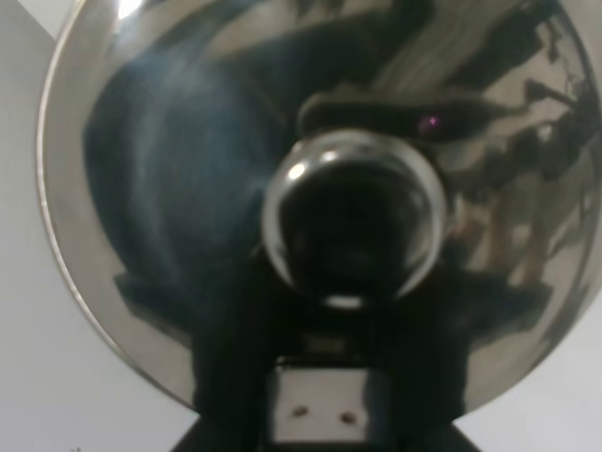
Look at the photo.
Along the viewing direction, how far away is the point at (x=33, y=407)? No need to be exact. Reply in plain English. Maybe 36 centimeters.
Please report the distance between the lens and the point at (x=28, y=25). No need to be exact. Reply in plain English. I'd say 33 centimeters.
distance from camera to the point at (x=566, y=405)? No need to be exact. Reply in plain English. Close to 29 centimeters.
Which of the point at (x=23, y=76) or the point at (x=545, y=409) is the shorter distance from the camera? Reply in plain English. Closer: the point at (x=545, y=409)
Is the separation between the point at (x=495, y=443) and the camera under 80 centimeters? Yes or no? yes
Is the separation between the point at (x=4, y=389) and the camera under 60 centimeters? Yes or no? yes
